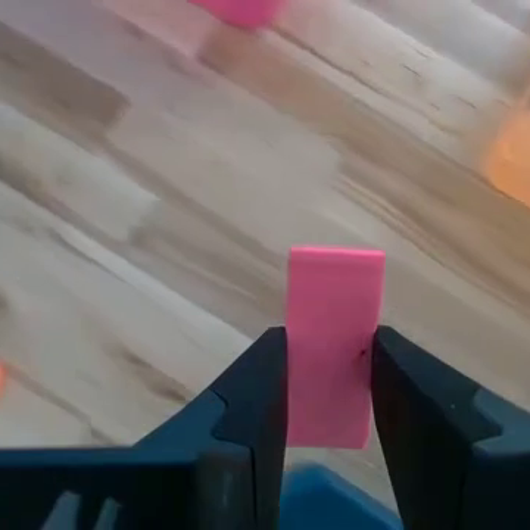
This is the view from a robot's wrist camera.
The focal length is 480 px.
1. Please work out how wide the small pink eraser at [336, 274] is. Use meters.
Around 0.017 m, I'd say.
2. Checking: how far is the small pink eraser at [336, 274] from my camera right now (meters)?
0.097 m or so.
